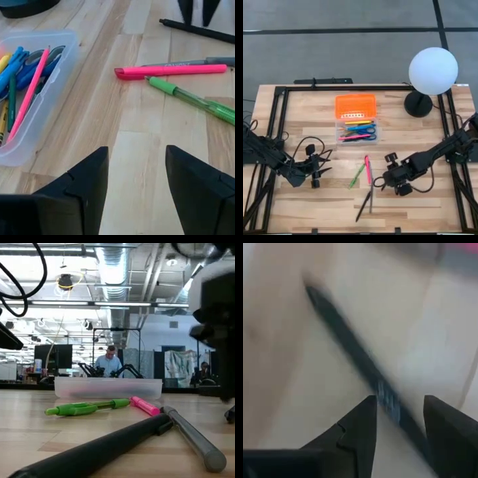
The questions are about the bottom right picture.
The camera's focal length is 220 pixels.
sideways offset the thin black pen at <360, 358> vs gripper
Measure in centimetres. Format: JSON Positive means right. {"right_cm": -2.1}
How far should the fingers shift up or down, in the wrist frame, to be in line with the thin black pen at <360, 358>? Measure in centimetres. Format: JSON Use signs: + is down. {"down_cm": -1.9}
How far must the jaws travel forward to reach the level of the thin black pen at <360, 358>? Measure in centimetres. Format: JSON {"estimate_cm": 1.5}
